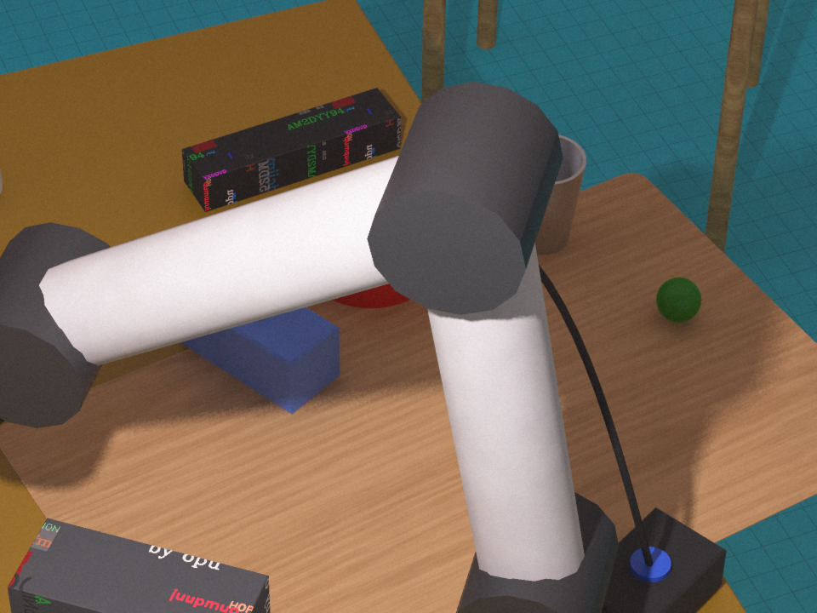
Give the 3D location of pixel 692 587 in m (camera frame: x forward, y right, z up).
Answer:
(1.772, 0.205, -0.203)

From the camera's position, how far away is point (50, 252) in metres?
1.610

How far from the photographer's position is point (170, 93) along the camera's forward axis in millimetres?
2239

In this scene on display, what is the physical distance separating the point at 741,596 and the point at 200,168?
1.001 m

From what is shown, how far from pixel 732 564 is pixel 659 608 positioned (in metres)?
1.107

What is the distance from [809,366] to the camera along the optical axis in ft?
6.533

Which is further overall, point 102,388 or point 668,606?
point 102,388

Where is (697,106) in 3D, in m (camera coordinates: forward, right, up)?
(3.443, 0.406, 0.280)

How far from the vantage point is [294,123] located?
214.9cm

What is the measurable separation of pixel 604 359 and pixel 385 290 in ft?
0.620

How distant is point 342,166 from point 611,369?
1.095 feet

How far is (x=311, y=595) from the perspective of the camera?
1.812 metres

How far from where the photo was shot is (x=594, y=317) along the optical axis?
2030mm

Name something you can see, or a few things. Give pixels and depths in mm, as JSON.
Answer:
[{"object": "box", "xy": [291, 149], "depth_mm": 2124}]

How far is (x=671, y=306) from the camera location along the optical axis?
2003 mm

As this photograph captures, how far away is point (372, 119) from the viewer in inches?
84.82

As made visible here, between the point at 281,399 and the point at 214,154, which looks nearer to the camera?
the point at 281,399

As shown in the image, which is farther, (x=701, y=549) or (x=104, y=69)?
(x=104, y=69)
